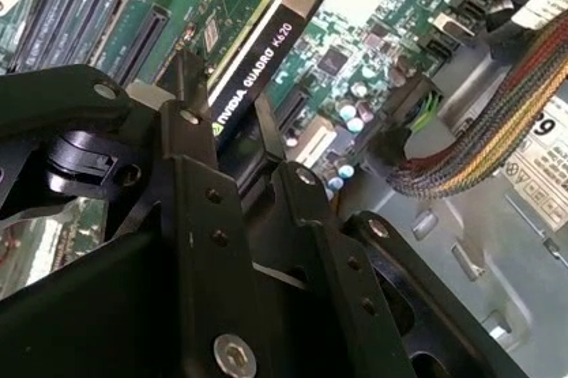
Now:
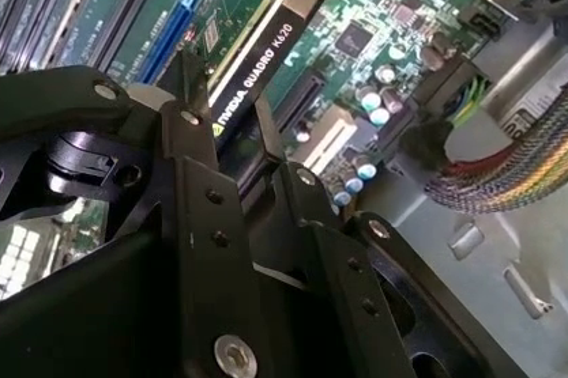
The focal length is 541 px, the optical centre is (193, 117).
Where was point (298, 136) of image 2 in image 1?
[288, 142]
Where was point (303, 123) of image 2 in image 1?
[291, 130]
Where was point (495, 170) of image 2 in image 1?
[440, 163]
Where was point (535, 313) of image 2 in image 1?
[473, 277]
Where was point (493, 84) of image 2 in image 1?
[446, 98]
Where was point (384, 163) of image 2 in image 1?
[360, 164]
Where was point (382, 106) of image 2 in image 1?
[357, 116]
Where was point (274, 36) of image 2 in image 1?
moved
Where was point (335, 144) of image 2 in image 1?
[319, 148]
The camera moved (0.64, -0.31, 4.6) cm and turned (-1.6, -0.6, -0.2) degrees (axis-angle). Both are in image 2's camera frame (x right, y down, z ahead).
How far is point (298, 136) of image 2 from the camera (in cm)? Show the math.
In image 1: (288, 142)
Lens distortion: small
Corrected for the turn = (288, 142) rotated by (1.6, 0.6, 0.2) degrees = (294, 127)
Shift in y = 127 − 136 = -9 px, too small to triangulate
Estimated depth ≈ 23.3 cm
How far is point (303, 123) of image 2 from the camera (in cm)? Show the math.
In image 1: (291, 130)
Lens distortion: small
Corrected for the turn = (291, 130) rotated by (1.6, 0.6, 0.2) degrees = (297, 115)
Shift in y = 115 − 123 = -8 px, too small to triangulate
Estimated depth ≈ 23.5 cm
